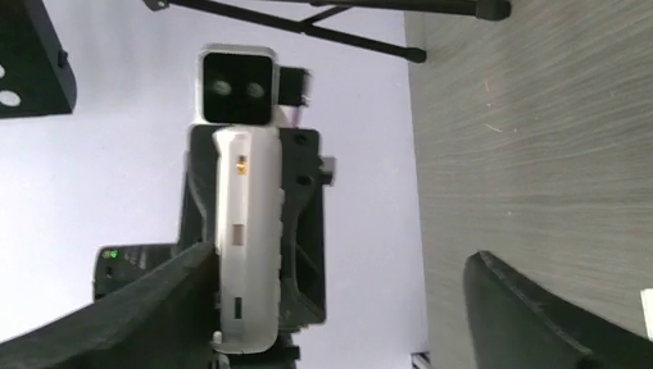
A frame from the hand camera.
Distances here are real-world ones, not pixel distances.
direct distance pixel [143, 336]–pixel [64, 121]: 75 cm
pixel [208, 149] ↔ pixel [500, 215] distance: 31 cm
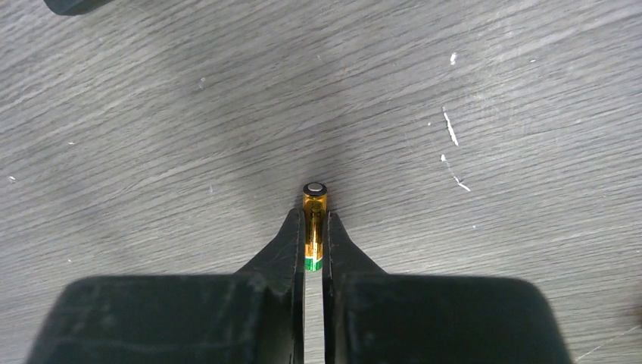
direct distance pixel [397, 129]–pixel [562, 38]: 6 cm
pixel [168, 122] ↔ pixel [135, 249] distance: 8 cm
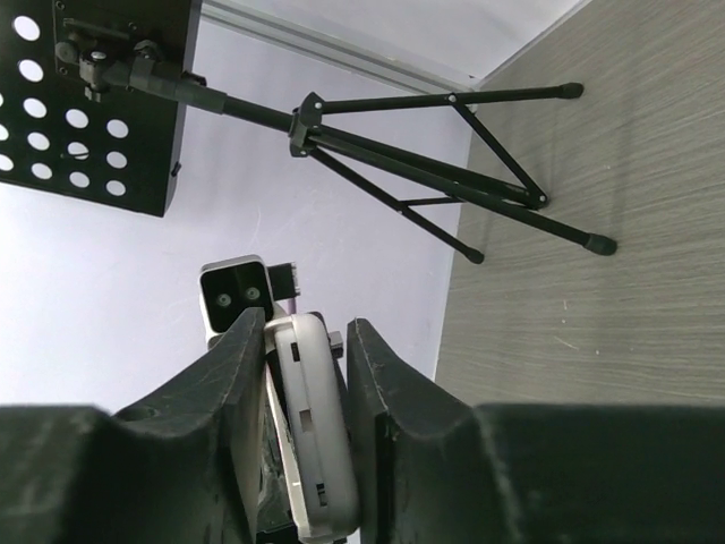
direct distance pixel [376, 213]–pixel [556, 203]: 31 cm
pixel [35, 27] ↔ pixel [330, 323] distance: 53 cm
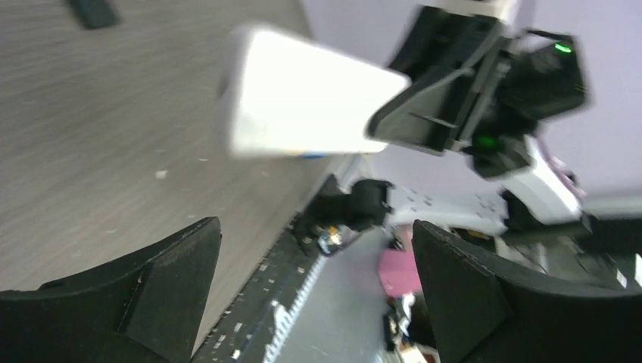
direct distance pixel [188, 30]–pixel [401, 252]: 73 cm
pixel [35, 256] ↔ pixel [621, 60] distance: 90 cm
